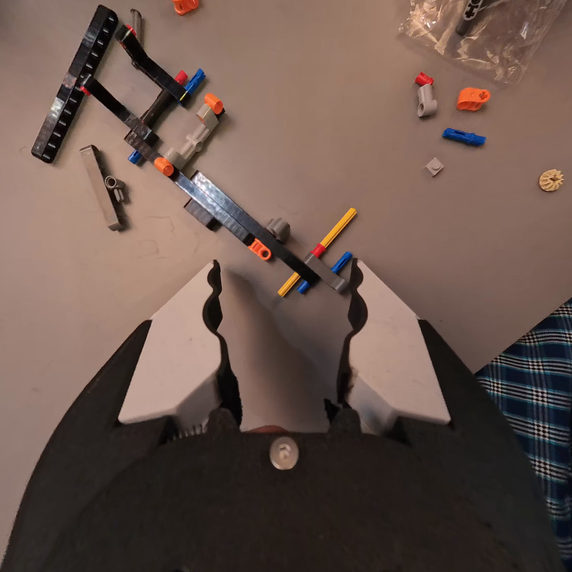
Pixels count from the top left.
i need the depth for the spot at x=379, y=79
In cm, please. 15.2
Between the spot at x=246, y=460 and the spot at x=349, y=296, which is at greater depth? spot at x=349, y=296
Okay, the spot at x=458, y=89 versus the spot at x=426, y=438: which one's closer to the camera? spot at x=426, y=438
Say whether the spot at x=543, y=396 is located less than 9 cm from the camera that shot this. No
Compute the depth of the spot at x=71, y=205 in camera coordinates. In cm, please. 16.1
